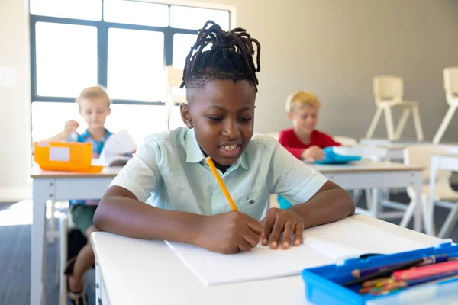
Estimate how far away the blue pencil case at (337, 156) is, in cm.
224.0
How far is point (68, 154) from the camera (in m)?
1.75
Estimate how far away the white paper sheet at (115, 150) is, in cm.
193.3
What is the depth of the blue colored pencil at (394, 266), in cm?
48.2
